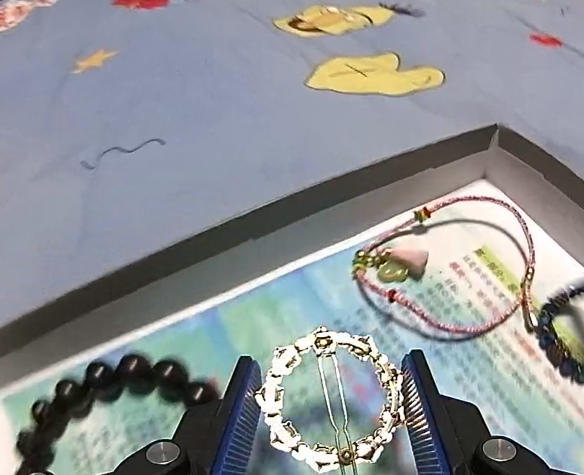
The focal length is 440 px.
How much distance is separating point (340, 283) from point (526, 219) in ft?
0.331

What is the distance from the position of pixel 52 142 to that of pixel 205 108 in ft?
0.379

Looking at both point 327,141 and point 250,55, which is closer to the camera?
point 327,141

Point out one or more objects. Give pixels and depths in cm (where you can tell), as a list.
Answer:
- blue cartoon-print bedsheet [189, 107]: 29.4 cm
- round gold-and-white hair clip [330, 406]: 14.6 cm
- grey shallow box [218, 244]: 17.1 cm
- black bead bracelet [117, 381]

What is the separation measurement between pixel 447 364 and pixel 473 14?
42.6 centimetres

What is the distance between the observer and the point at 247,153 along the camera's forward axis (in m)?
0.251

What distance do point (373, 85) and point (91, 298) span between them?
0.234 metres

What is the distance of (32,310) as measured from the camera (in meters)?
0.147

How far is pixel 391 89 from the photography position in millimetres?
294

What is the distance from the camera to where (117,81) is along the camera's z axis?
0.340 meters

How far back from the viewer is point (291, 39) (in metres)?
0.368

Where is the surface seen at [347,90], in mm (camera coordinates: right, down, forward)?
(37, -102, 295)

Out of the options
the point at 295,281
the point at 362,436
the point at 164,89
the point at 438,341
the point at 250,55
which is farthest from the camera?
the point at 250,55

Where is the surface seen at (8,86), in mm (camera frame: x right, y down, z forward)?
(-294, -156, 370)

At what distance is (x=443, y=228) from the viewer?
0.198m

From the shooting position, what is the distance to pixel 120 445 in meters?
0.142

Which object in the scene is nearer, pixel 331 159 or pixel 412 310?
pixel 412 310

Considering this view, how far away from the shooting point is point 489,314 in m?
0.166
